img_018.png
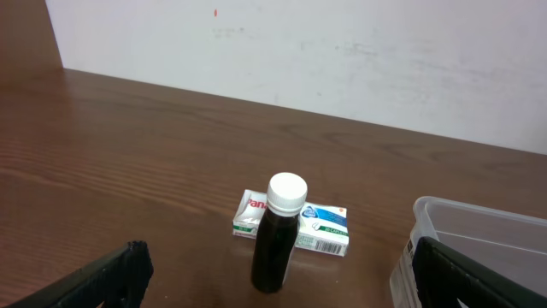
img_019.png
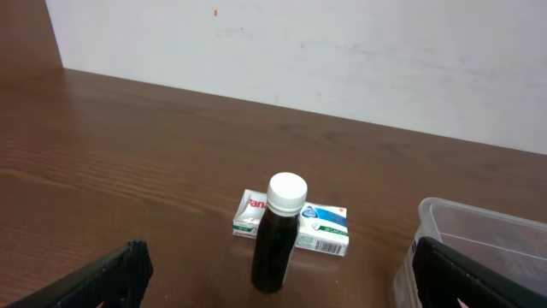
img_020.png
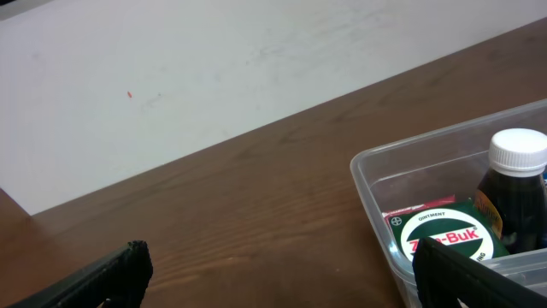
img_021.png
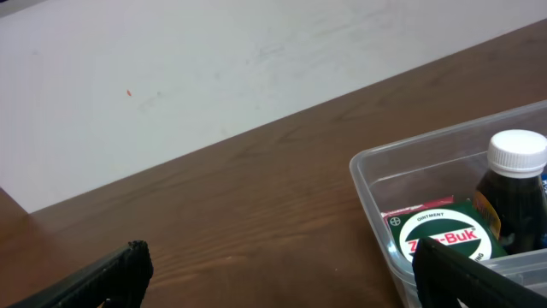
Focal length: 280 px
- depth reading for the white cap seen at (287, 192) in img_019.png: 206 millimetres
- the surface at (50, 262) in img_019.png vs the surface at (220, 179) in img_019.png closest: The surface at (50, 262) in img_019.png
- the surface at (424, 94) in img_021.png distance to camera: 512 millimetres
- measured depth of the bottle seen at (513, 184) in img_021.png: 182 millimetres
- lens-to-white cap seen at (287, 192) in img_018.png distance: 206 millimetres
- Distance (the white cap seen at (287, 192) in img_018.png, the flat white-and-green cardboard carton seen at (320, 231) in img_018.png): 100 millimetres
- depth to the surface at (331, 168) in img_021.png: 415 millimetres
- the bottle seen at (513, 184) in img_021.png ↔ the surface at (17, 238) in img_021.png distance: 806 millimetres
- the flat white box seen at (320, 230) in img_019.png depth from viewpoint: 284 millimetres
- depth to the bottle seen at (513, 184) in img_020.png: 182 millimetres
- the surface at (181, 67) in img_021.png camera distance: 552 millimetres
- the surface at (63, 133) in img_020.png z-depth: 580 millimetres
